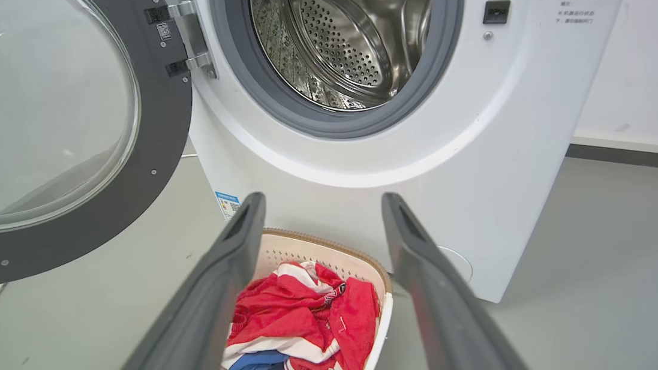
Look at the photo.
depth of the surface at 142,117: 43 cm.
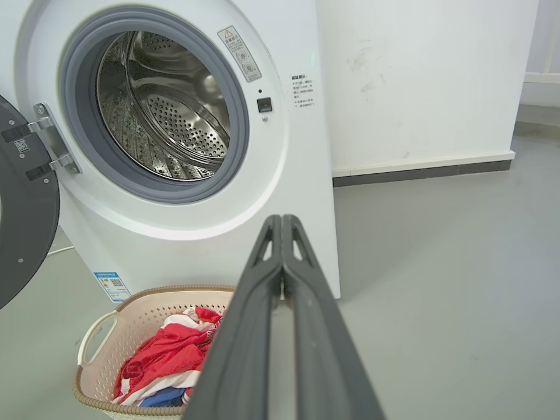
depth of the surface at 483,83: 91 cm.
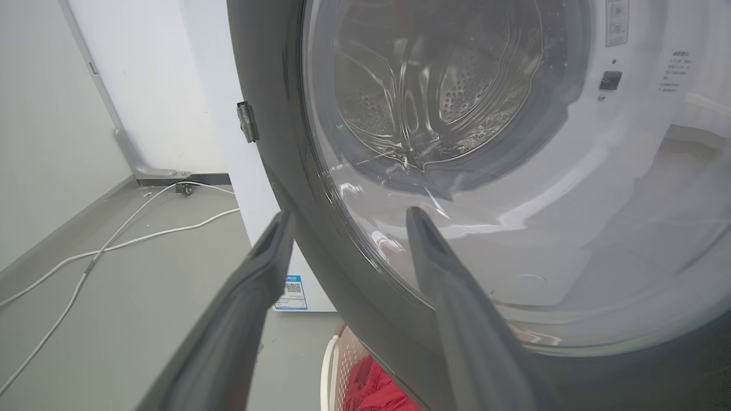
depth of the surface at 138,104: 94 cm.
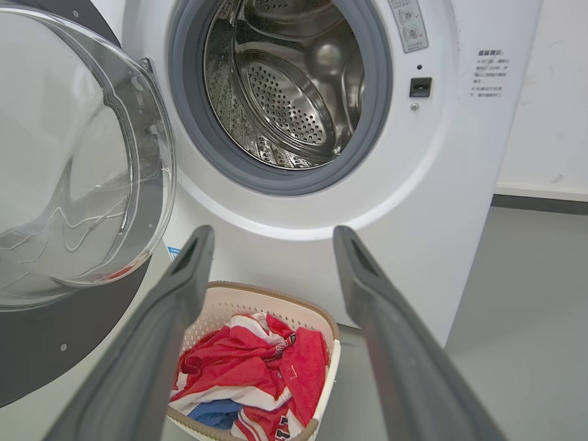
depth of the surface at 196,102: 51 cm.
